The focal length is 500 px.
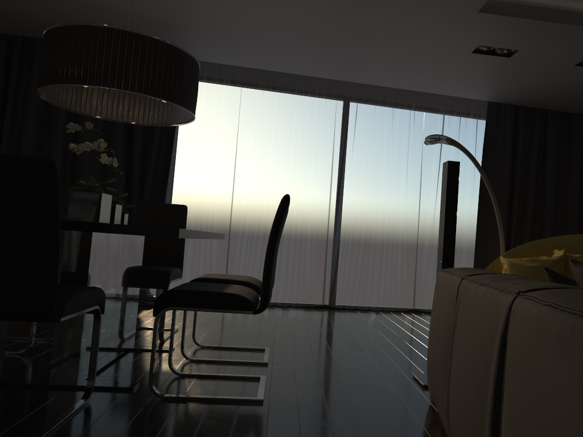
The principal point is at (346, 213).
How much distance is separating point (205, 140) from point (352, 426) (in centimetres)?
416

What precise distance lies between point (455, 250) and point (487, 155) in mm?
1197

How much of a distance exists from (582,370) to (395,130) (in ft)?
17.8

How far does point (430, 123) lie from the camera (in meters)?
6.10

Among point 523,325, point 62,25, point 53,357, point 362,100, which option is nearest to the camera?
point 523,325

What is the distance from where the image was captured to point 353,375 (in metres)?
2.86

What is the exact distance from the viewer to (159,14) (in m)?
4.07

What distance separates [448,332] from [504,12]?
2.71 meters

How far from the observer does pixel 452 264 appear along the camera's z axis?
112 inches

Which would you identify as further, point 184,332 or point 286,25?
point 286,25

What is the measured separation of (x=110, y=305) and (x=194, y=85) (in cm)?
128

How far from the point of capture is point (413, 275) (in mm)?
5965

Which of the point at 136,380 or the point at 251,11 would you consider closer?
the point at 136,380

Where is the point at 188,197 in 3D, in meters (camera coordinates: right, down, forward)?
(-1.71, -0.18, 5.41)

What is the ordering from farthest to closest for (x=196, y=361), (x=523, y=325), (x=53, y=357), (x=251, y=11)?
(x=251, y=11) → (x=196, y=361) → (x=53, y=357) → (x=523, y=325)

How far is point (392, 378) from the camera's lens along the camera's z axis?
286 centimetres

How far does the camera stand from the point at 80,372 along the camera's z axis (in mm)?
2320

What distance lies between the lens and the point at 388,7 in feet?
12.1

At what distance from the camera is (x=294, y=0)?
3676mm

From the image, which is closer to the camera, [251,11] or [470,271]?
[470,271]

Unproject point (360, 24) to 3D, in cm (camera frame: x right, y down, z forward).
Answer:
(11, -151, 398)

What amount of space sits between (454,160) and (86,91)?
4447 millimetres

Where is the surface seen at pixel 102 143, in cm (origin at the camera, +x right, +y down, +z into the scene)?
(-133, -38, 272)
